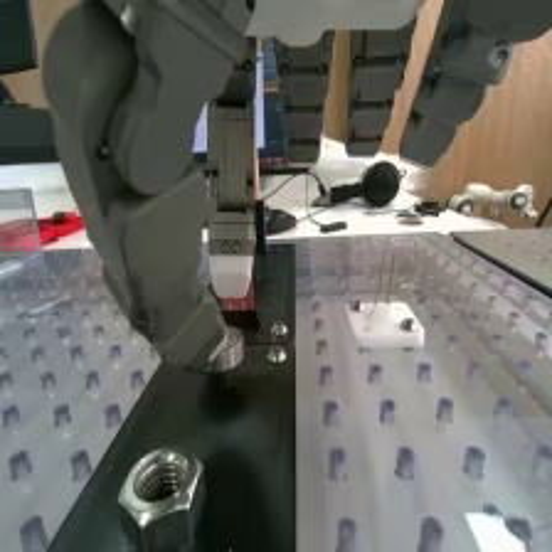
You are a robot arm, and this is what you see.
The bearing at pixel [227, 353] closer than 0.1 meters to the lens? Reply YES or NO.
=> NO.
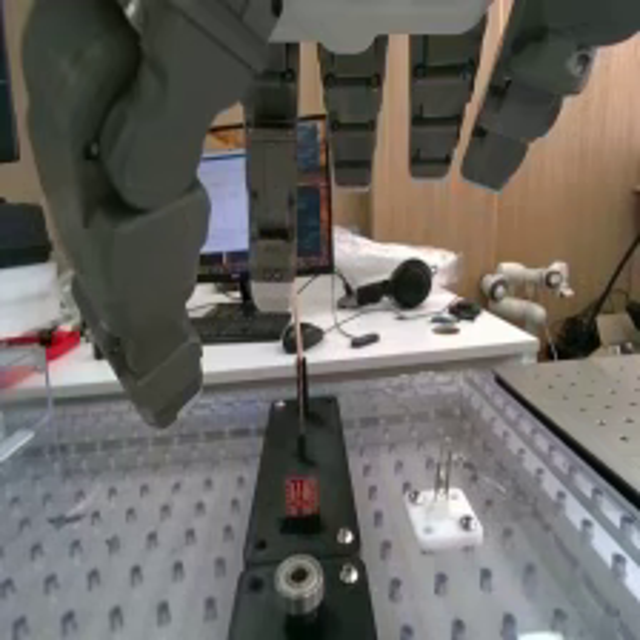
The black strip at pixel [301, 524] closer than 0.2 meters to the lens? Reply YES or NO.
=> NO.
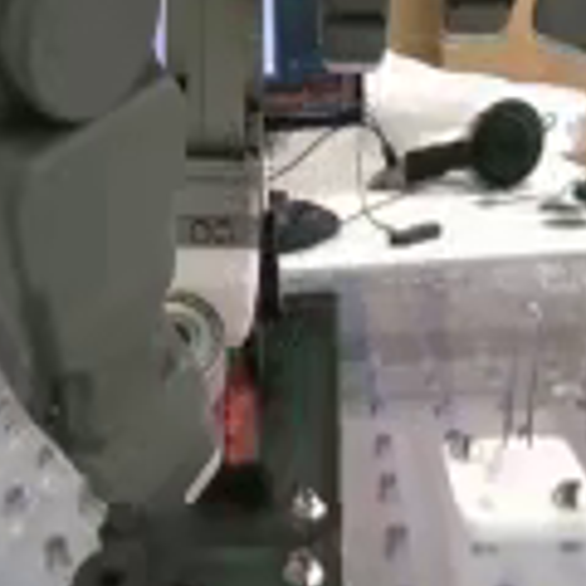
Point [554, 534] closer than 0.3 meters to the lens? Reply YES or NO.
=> YES.
